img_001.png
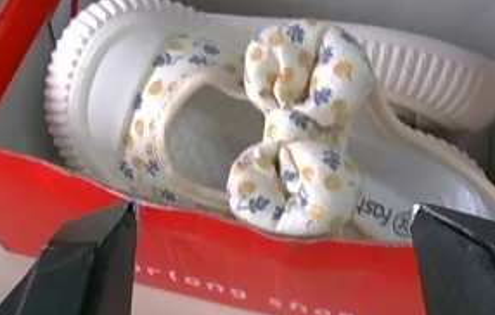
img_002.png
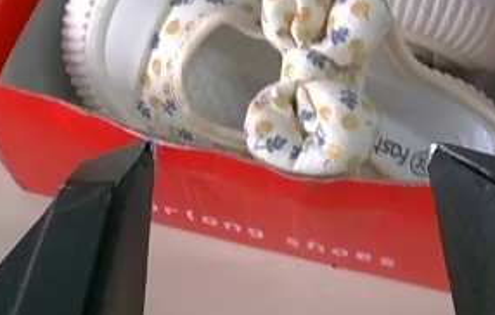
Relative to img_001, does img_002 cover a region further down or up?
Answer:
Down.
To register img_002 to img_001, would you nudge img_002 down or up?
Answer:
Down.
